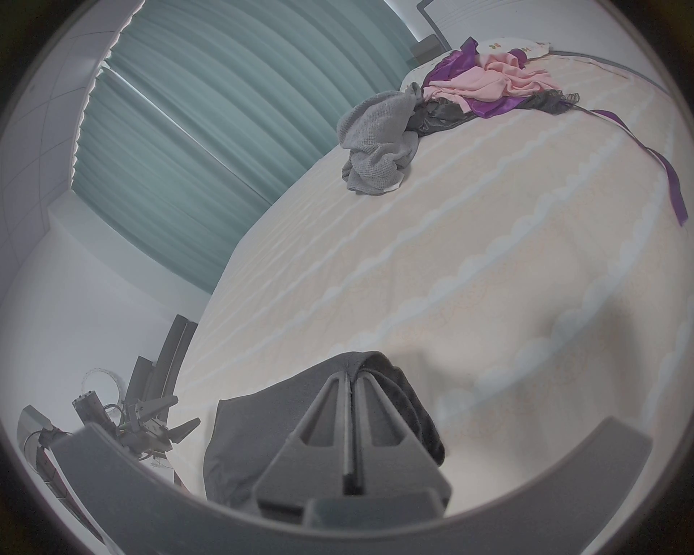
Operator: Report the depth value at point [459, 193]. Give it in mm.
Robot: 172 millimetres.
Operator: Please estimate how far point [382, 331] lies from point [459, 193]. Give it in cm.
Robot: 16.3 centimetres.
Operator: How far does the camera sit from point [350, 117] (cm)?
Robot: 28.1 centimetres.
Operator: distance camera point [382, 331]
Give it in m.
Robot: 0.151 metres.
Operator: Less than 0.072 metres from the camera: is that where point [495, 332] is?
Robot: Nope.
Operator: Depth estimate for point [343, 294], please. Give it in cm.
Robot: 20.6 centimetres.
